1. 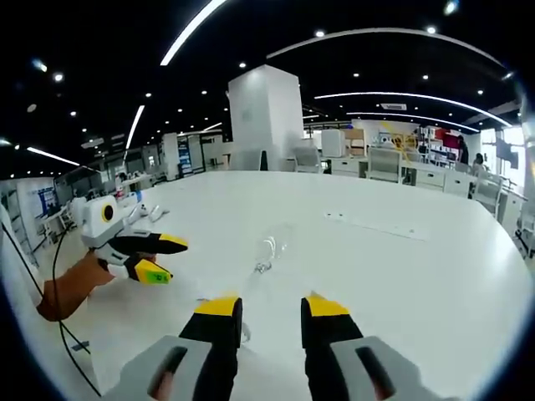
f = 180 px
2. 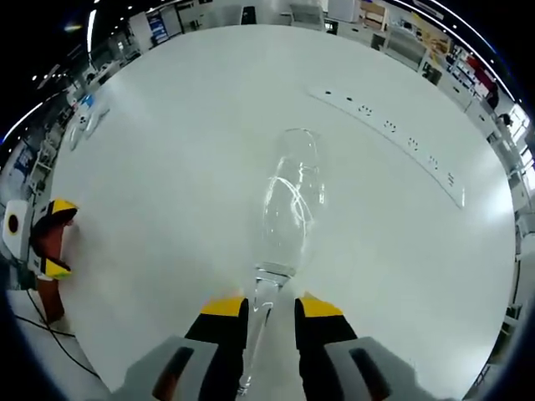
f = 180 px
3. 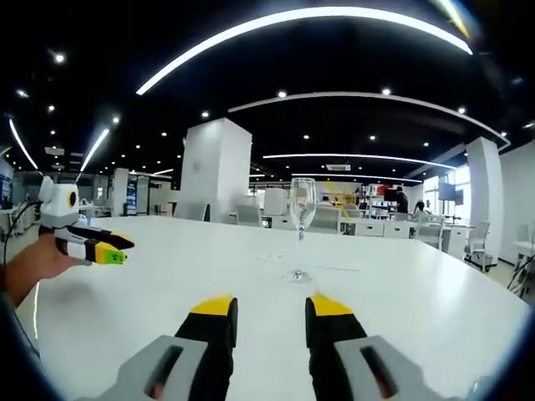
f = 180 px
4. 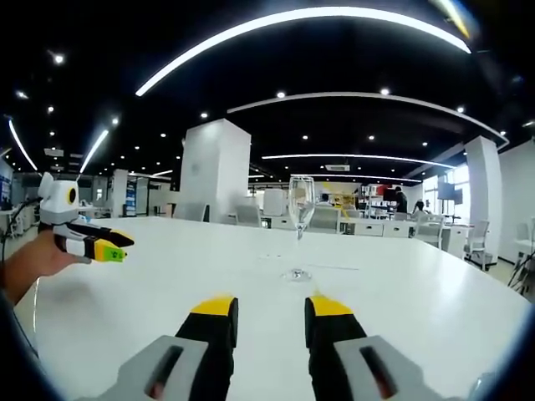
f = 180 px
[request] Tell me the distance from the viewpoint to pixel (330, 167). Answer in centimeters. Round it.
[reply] About 495 centimeters.
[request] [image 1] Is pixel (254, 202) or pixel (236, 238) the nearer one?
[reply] Pixel (236, 238).
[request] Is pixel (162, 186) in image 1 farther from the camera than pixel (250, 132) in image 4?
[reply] No.
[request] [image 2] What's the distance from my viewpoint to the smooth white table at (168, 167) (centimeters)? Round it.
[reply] About 19 centimeters.
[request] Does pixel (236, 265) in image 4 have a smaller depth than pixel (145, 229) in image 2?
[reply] No.
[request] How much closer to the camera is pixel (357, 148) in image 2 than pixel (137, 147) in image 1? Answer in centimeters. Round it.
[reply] 488 centimeters.
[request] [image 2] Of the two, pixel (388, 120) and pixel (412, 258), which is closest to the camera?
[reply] Pixel (412, 258).
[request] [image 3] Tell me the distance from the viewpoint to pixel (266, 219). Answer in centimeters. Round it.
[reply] About 277 centimeters.
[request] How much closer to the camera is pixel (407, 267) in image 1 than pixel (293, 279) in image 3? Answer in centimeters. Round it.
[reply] 14 centimeters.
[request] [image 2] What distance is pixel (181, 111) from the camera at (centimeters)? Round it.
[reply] About 22 centimeters.
